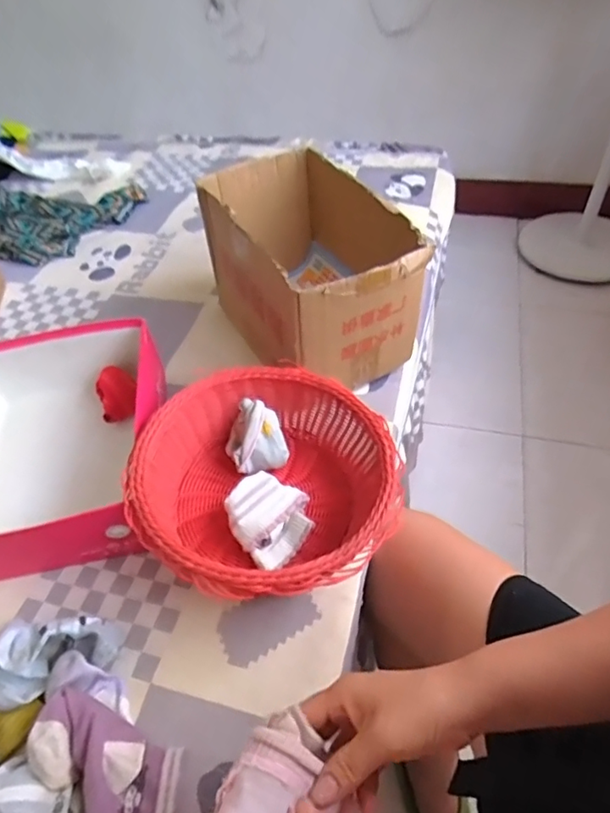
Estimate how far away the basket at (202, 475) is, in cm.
60.0
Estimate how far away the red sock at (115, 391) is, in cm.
76.1
